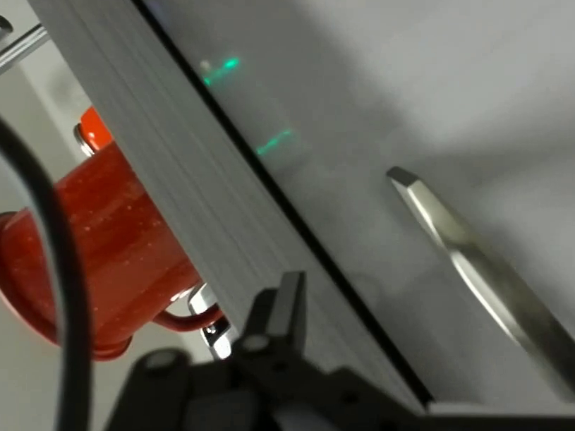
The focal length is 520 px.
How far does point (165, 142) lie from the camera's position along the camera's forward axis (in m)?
0.21

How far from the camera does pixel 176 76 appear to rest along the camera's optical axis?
8.41 inches

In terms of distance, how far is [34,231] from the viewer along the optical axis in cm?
24.1

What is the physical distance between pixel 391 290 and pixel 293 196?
0.177ft

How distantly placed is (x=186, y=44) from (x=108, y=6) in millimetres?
35

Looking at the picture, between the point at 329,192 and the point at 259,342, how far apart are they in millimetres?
96

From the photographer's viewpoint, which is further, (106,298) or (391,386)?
(106,298)

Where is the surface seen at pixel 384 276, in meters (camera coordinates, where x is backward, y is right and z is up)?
(-0.186, 0.036, -0.022)

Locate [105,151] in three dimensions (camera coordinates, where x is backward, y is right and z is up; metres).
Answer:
(-0.252, -0.083, 0.030)

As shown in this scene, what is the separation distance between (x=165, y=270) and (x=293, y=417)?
0.15 metres

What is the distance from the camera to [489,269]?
6.26 inches

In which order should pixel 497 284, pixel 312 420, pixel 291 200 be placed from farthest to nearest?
pixel 291 200
pixel 497 284
pixel 312 420

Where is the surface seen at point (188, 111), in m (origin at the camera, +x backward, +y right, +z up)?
(-0.209, -0.038, 0.041)

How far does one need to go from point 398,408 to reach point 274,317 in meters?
0.05

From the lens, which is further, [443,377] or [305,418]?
[443,377]

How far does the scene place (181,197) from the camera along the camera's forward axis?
20.2 centimetres

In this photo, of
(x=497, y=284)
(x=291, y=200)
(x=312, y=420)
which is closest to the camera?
(x=312, y=420)

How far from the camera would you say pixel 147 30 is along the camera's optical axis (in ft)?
0.73

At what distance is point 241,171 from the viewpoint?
7.69 inches

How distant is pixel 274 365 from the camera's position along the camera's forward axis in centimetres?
10.8

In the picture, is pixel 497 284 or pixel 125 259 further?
pixel 125 259

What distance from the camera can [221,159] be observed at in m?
0.20

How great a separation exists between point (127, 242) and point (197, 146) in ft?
0.19
